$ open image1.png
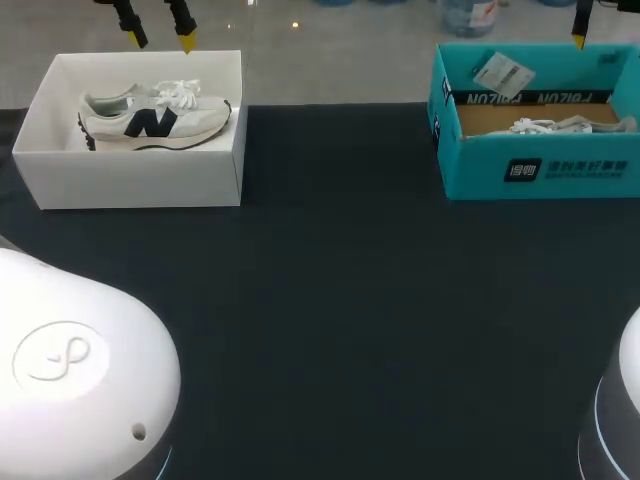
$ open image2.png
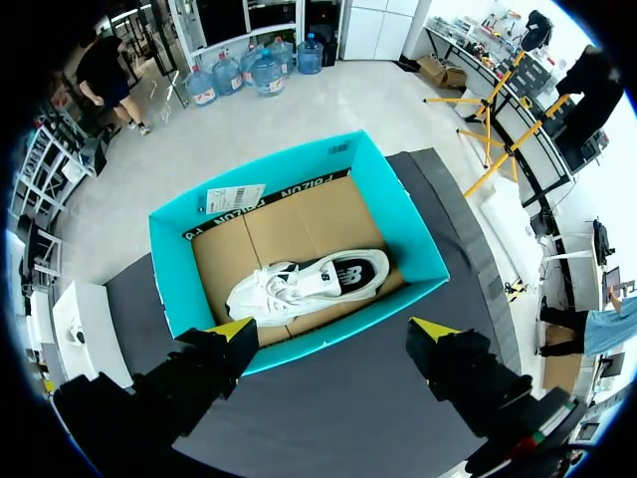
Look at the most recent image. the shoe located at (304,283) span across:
7.9 cm
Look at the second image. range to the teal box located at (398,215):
33.6 cm
